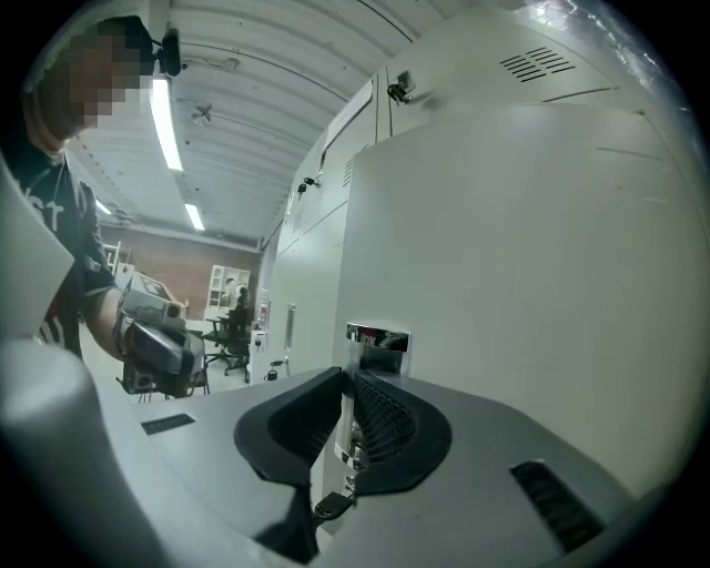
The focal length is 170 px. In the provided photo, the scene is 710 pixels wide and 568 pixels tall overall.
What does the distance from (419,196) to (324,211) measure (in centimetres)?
26.5

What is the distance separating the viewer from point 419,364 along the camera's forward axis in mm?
87

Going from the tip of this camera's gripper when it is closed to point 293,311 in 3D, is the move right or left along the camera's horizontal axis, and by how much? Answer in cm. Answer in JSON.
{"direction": "left", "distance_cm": 12.3}

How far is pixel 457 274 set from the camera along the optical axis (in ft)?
0.265

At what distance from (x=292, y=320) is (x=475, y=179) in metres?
0.378

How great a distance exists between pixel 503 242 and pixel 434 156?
76mm

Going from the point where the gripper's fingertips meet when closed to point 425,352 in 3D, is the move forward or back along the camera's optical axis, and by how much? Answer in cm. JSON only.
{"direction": "back", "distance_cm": 2.0}

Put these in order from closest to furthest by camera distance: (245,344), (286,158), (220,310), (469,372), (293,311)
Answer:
1. (469,372)
2. (293,311)
3. (286,158)
4. (245,344)
5. (220,310)

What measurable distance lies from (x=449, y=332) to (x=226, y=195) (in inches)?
142.17

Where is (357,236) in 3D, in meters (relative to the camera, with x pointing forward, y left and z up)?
(0.117, -0.004, 0.035)

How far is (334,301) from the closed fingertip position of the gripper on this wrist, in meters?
0.134

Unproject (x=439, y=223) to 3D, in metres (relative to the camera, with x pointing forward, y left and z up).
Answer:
(0.090, -0.052, 0.037)

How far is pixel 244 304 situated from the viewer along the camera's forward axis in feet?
8.733

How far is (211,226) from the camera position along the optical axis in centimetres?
352.7

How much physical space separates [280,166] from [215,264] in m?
3.489

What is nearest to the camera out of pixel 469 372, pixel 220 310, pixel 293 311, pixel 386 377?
pixel 469 372

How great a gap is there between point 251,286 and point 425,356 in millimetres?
5094

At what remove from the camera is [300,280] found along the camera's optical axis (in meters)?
0.364

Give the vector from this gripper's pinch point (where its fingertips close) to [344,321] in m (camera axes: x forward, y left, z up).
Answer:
(0.008, -0.002, 0.028)

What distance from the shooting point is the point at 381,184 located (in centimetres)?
11.2

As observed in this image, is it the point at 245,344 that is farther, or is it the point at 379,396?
the point at 245,344

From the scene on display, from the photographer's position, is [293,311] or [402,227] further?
[293,311]

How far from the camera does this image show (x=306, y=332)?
29.4 centimetres

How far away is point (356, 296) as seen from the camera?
112mm

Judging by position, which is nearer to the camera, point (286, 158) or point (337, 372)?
point (337, 372)

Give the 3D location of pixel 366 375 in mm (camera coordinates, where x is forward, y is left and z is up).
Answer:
(96, -9, -56)

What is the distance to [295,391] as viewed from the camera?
71 mm
